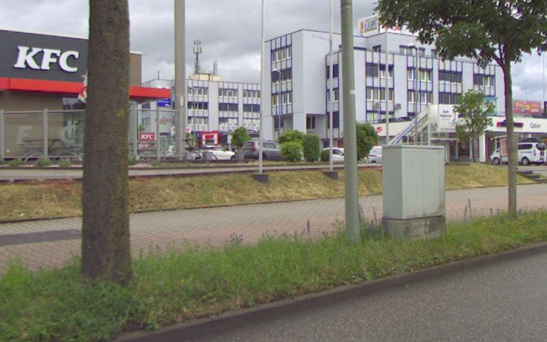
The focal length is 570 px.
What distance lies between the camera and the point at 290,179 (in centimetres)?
1658

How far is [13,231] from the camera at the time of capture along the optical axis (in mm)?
8904

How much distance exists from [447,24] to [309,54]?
215 feet

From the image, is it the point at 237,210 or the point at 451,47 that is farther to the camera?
the point at 237,210

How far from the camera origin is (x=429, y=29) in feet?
38.5

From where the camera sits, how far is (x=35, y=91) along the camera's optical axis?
2463cm

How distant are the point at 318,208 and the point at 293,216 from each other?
75.0 inches

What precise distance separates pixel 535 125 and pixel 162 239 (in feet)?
198

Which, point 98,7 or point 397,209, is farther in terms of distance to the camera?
point 397,209

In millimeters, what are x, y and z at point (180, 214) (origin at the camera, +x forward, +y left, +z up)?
(11471, 1912, -856)

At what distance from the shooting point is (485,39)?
968 centimetres

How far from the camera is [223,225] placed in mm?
10116

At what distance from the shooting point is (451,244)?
7920 millimetres

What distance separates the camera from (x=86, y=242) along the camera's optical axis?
807cm

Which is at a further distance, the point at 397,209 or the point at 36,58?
the point at 36,58

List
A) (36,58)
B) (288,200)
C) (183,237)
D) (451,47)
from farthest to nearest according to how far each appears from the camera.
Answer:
1. (36,58)
2. (288,200)
3. (451,47)
4. (183,237)

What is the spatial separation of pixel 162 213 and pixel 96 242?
339 cm

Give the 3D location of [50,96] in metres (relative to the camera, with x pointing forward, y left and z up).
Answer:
(25.11, 10.24, 3.29)

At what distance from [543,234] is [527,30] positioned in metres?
3.15

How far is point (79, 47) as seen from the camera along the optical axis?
85.1 feet

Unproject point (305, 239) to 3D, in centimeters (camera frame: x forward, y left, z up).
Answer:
(887, -48, -100)

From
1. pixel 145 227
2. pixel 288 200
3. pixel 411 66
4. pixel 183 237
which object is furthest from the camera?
pixel 411 66

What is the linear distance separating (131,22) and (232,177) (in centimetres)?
1050
